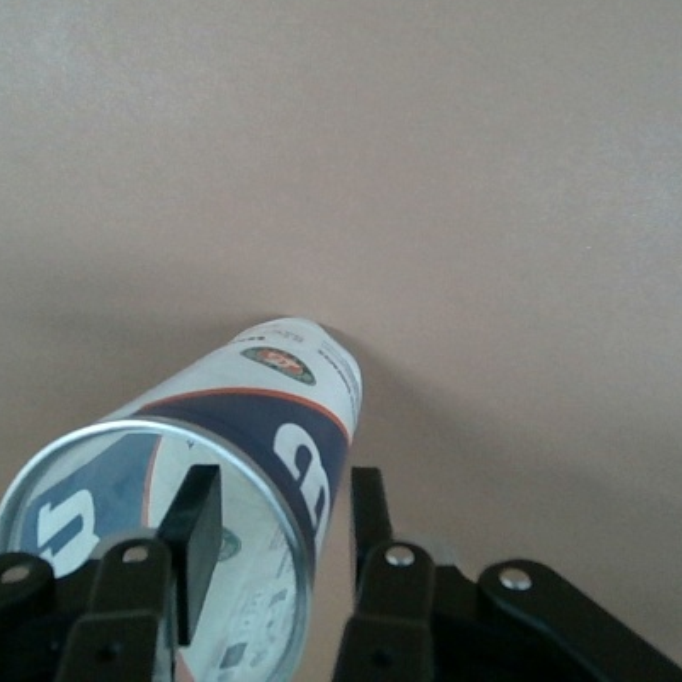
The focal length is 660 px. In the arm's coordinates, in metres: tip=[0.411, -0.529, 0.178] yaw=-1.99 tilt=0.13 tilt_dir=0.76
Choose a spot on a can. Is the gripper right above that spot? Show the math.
Can: at (264, 409)
Spot straight below the gripper: (347, 386)
Error right in the picture ≈ -0.006 m
Error up in the picture ≈ 0.029 m, after correcting for the viewing angle (in raw pixels, the point is below the landing spot)
Picture right, in the arm's axes = (cos(yaw), sin(yaw)) = (cos(-1.99), sin(-1.99)) = (-0.407, -0.913)
Picture up, in the arm's axes = (-sin(yaw), cos(yaw)) = (0.913, -0.407)
Move = error right × picture right + error up × picture up = -0.006 × (-0.407, -0.913) + 0.029 × (0.913, -0.407) = (0.029, -0.006) m
Goal = tip + move = (0.411, -0.529) + (0.029, -0.006) = (0.440, -0.535) m
Distance to move = √(0.029² + (-0.006)²) = 0.030 m
Lined up (within 0.02 m)? 0.030 ≥ 0.02, so no
